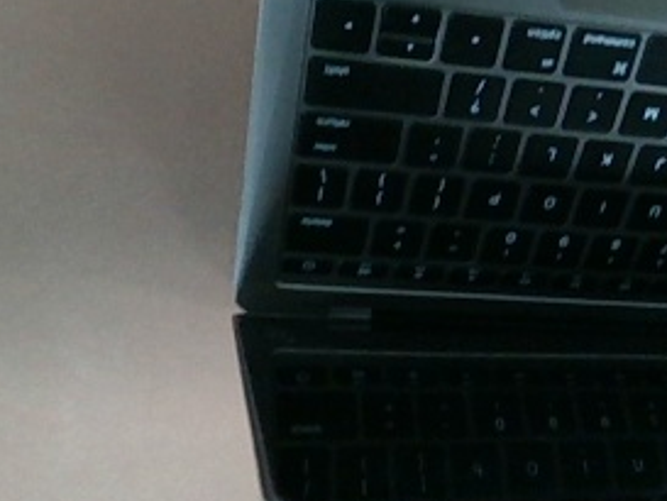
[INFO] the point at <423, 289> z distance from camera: 32.9 centimeters
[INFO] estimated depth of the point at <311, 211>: 30.6 centimeters
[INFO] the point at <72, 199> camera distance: 30.1 centimeters
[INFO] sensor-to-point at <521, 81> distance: 28.1 centimeters
